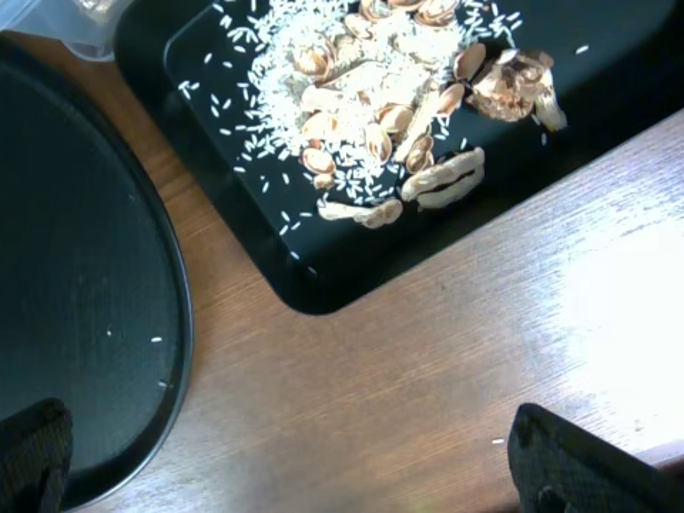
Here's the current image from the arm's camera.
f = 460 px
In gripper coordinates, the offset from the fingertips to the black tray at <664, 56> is 191 mm right, 67 mm up and 184 mm forward.
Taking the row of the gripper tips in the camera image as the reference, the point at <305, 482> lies below it.
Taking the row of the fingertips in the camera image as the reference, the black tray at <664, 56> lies above it.
